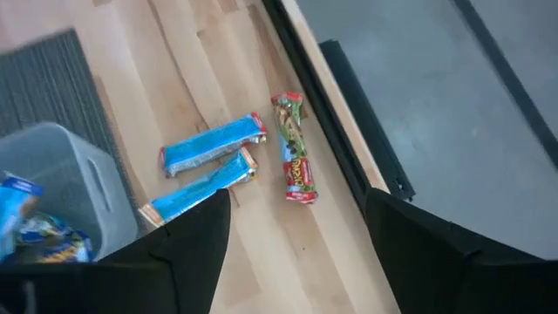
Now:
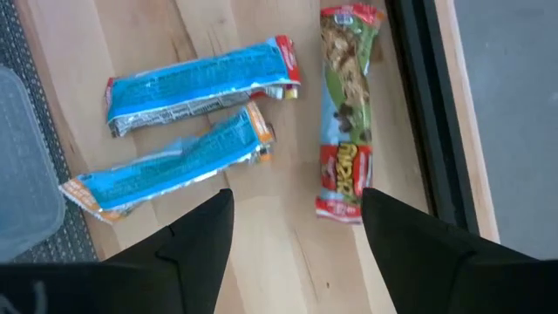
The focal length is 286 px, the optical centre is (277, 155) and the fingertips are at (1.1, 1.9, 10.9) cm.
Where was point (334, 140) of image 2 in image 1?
[289, 159]
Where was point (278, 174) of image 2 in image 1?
[262, 186]
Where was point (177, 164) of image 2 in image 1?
[206, 184]
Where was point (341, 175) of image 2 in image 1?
[295, 176]
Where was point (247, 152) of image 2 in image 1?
[244, 172]
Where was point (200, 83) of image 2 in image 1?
[215, 140]
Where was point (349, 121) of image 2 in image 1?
[294, 147]
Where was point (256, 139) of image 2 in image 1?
[248, 166]
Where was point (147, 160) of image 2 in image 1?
[188, 186]
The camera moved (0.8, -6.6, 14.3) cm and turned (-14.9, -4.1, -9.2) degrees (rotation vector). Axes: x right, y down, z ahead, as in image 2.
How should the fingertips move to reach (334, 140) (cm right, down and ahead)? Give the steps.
In image 1: (289, 159)
Lens distortion: small
With the camera's turn undone = (289, 159) rotated by (14.9, 4.1, 9.2) degrees = (316, 87)
Parallax in y = 87 - 140 = -53 px
Pixels from centre = 87 - 155 = -68 px
Depth = (focal length * move down - pixels from centre * move ahead) / parallax = (286 * (-6.6) - (-68) * 14.3) / (-53) = (-1887.6 - (-972.4)) / (-53) = -915.2 / (-53) = 17.3 cm
Right of the camera = (x - centre x) * depth / focal length = (334 - 277) * 17.3 / 286 = 3.4 cm
Down from the camera = (y - centre y) * depth / focal length = (140 - 155) * 17.3 / 286 = -0.9 cm
Offset = (right, down, depth) - fingertips = (3.4, -0.9, 17.3) - (1.1, 1.9, 10.9) = (2.3, -2.8, 6.4) cm
Between the fingers? no
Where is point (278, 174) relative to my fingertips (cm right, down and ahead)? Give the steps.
In image 1: (262, 186)
Lens distortion: small
With the camera's turn undone = (262, 186) rotated by (14.9, 4.1, 9.2) degrees = (284, 110)
Parallax in y = 110 - 174 = -64 px
Pixels from centre = 110 - 155 = -45 px
Depth = (focal length * move down - pixels from centre * move ahead) / parallax = (286 * (-6.6) - (-45) * 14.3) / (-64) = (-1887.6 - (-643.5)) / (-64) = -1244.1 / (-64) = 19.4 cm
Right of the camera = (x - centre x) * depth / focal length = (278 - 277) * 19.4 / 286 = 0.1 cm
Down from the camera = (y - centre y) * depth / focal length = (174 - 155) * 19.4 / 286 = 1.3 cm
Offset = (right, down, depth) - fingertips = (0.1, 1.3, 19.4) - (1.1, 1.9, 10.9) = (-1.0, -0.6, 8.5) cm
Between the fingers? no
